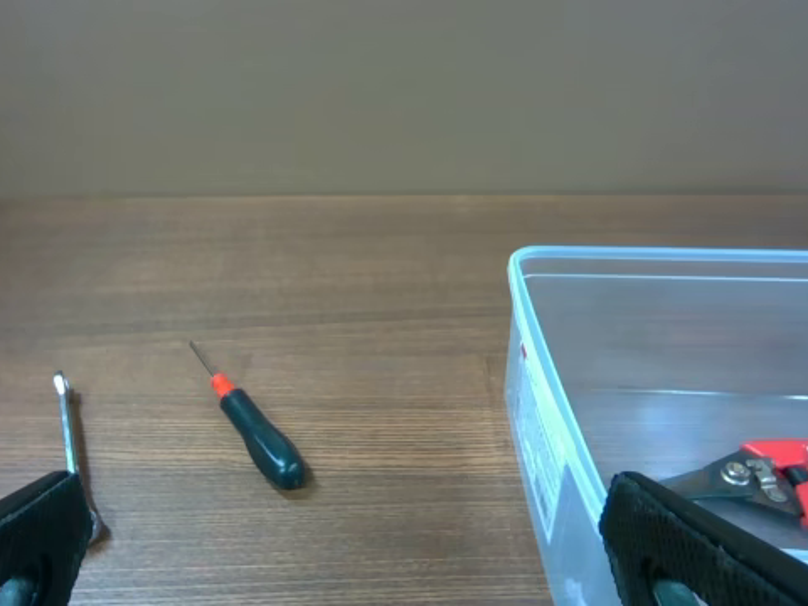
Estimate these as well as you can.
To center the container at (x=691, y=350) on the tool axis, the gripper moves 20.6 cm right and 9.7 cm down.
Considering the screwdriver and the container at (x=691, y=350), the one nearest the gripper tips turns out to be the screwdriver.
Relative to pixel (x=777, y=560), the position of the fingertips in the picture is higher.
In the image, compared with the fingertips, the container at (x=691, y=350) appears higher.
